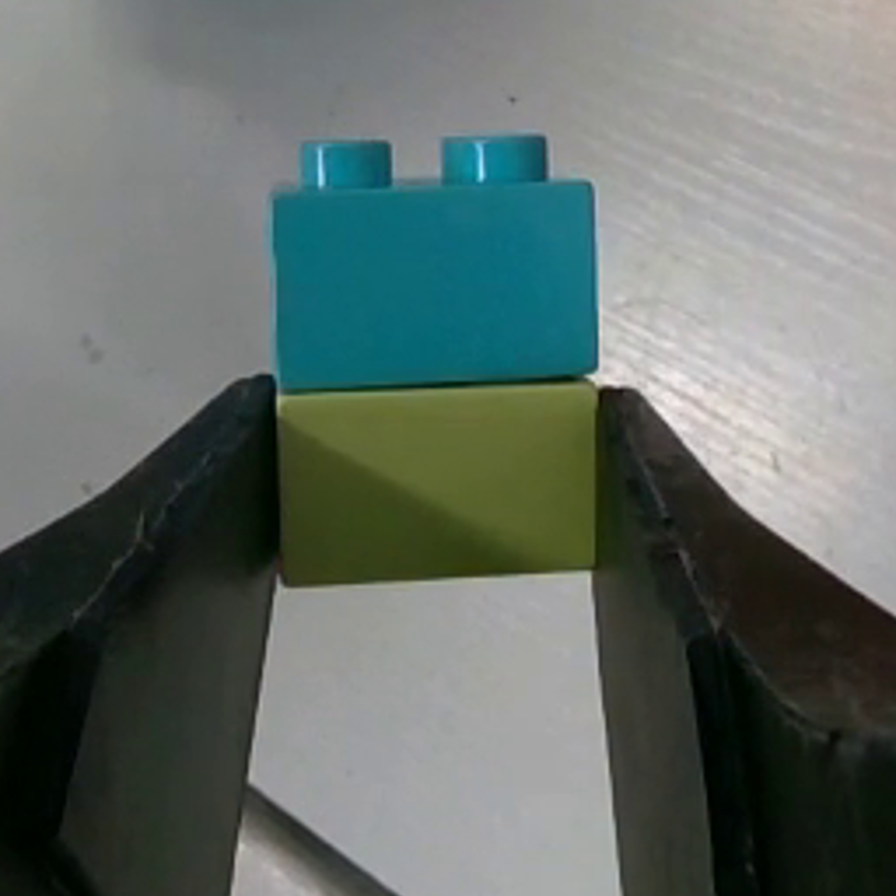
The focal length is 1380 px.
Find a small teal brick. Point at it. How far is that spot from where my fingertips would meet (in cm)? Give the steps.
Where the fingertips would meet: pixel (436, 420), depth ≈ 14.9 cm
Small teal brick: pixel (463, 274), depth ≈ 13.4 cm
Ahead = object depth − fingertip depth = 13.4 − 14.9 = -1.5 cm
Right of the fingertips ≈ 0.3 cm
Down from the fingertips ≈ -1.6 cm
Straight-line distance = √(ahead² + right² + down²) = √((-1.5)² + 0.3² + (-1.6)²) = 2.2 cm
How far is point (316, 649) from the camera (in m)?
0.363
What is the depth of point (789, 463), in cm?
30.3
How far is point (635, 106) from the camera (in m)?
0.318
